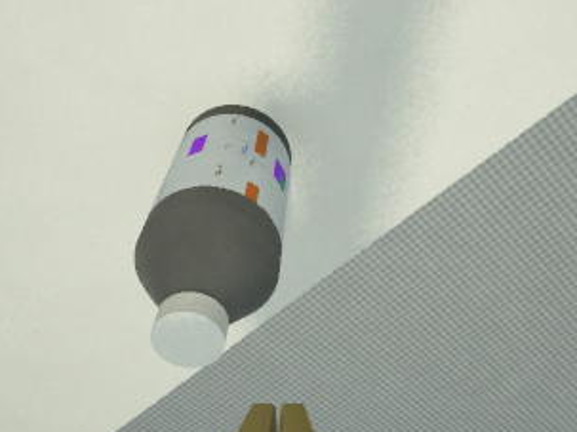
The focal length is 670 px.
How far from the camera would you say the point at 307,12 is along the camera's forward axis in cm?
37.5

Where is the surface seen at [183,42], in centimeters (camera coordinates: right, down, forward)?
(-5.8, -9.7, 38.8)

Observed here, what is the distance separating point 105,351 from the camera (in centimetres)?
50.8

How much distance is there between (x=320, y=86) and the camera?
396 millimetres

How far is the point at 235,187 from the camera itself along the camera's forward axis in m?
0.319

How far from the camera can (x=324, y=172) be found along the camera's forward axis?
1.391 feet

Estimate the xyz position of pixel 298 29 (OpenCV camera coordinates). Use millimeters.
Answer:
(6, -103, 380)

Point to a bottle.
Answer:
(216, 233)

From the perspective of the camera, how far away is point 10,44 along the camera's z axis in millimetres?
395

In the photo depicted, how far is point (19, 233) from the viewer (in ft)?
1.505

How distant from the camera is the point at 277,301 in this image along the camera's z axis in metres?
0.477
